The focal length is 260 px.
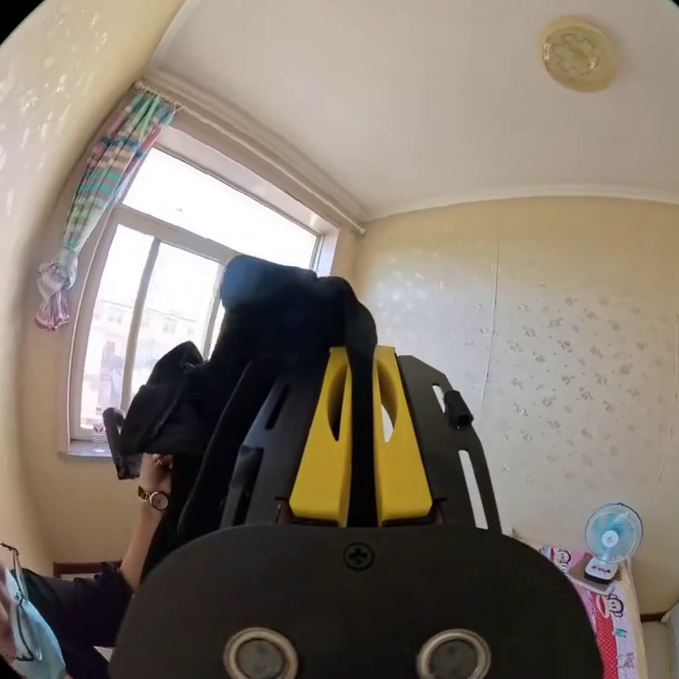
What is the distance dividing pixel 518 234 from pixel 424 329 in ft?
3.337

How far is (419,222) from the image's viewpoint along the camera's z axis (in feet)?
7.004

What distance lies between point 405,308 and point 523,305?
923mm

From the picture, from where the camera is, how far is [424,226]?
2.093m

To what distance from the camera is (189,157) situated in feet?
5.203

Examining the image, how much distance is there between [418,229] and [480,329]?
1.050 meters

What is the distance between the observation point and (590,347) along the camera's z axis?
113.3 cm

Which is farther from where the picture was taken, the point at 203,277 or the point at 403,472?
the point at 203,277

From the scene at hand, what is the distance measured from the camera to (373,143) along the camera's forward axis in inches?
65.00

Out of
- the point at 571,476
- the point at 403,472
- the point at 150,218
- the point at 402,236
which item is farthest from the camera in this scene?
the point at 402,236

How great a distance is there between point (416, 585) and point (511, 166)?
2.155 metres

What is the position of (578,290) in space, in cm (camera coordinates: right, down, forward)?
(150.4, -33.6, 122.0)

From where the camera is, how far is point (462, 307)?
5.826 feet

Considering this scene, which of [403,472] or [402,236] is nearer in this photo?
[403,472]

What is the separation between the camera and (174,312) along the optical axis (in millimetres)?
1661

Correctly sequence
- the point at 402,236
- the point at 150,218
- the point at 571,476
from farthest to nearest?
the point at 402,236 → the point at 150,218 → the point at 571,476

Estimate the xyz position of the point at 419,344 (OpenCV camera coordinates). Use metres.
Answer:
(0.618, 0.034, 1.970)

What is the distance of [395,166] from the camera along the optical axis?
1.820 metres

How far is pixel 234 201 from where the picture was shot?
1.948 meters

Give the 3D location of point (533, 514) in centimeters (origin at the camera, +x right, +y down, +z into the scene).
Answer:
(123.9, 112.3, 116.3)

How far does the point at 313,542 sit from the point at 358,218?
9.205 feet

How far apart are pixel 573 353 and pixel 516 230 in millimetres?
959

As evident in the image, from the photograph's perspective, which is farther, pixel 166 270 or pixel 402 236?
pixel 402 236
